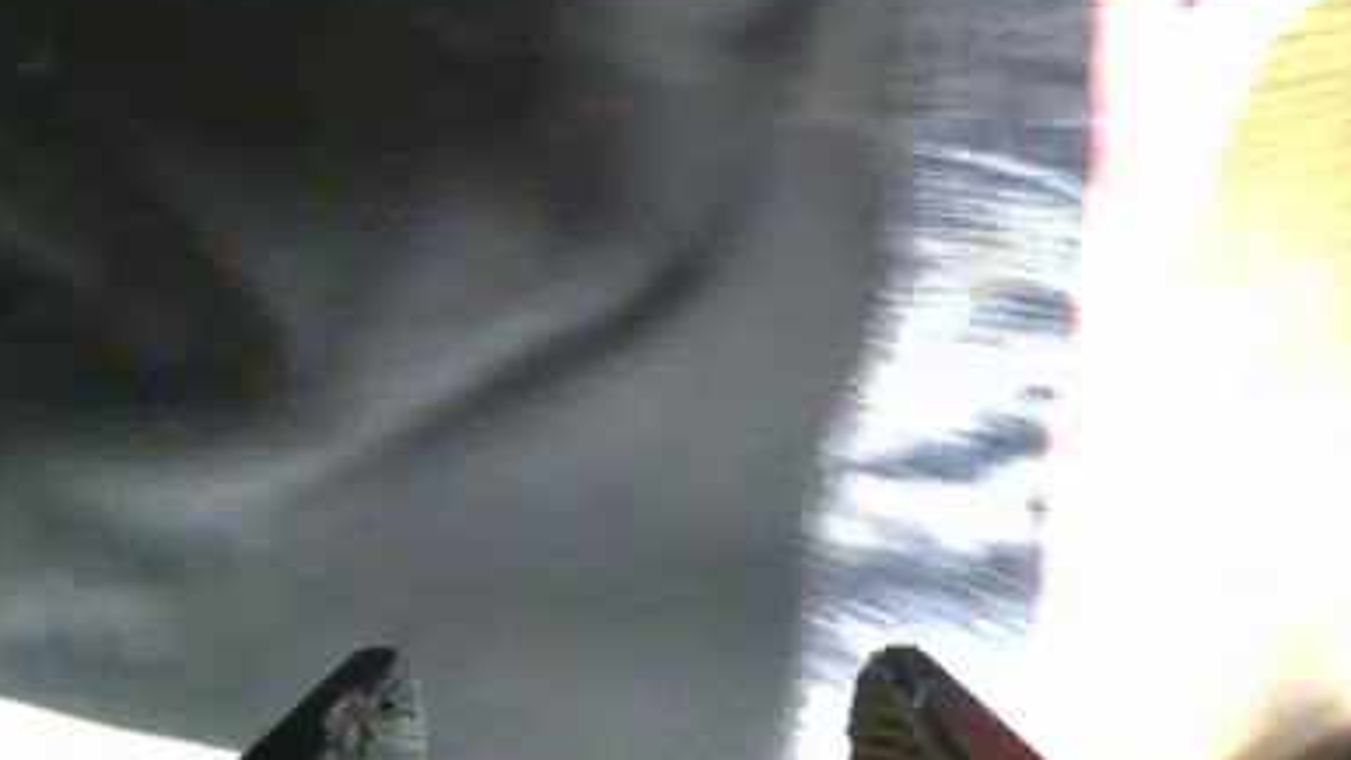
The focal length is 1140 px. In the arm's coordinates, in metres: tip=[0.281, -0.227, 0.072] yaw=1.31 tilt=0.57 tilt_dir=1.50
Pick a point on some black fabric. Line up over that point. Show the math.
Black fabric: pixel (201, 89)
Spot straight below the gripper: (332, 375)
Gap right in the picture: about -0.013 m
Gap up in the picture: about 0.040 m
Picture right, in the arm's axes = (cos(yaw), sin(yaw)) = (cos(1.31), sin(1.31)) = (0.258, 0.966)
Picture up, in the arm's axes = (-sin(yaw), cos(yaw)) = (-0.966, 0.258)
Move = gap right * picture right + gap up * picture up = -0.013 * (0.258, 0.966) + 0.040 * (-0.966, 0.258) = (-0.042, -0.002) m
New position = tip + move = (0.281, -0.227) + (-0.042, -0.002) = (0.239, -0.229) m
Distance to move = sqrt((-0.042)^2 + (-0.002)^2) = 0.042 m
Lined up before the move (within 0.02 m)? 0.042 >= 0.02, so no
